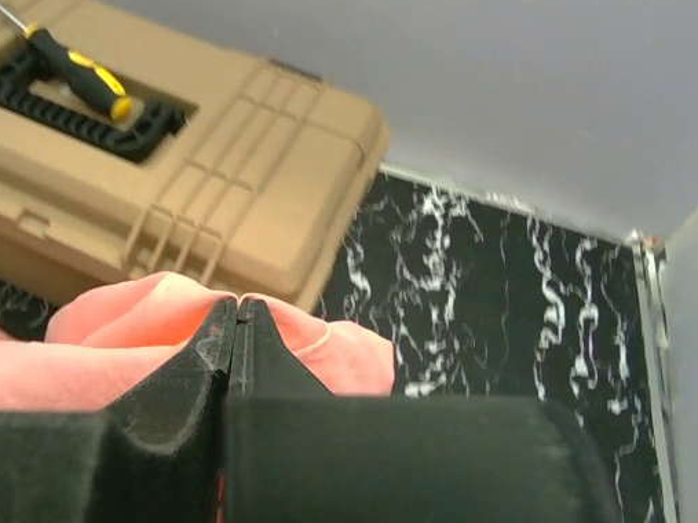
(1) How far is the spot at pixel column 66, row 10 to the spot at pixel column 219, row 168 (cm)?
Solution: 21.9 centimeters
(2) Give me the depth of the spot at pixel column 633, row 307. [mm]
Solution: 727 millimeters
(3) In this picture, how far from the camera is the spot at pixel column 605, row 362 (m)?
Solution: 0.669 meters
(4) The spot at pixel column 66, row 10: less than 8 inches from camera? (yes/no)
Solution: no
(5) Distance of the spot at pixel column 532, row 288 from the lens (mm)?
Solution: 706 millimeters
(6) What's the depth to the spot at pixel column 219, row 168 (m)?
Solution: 0.410 meters
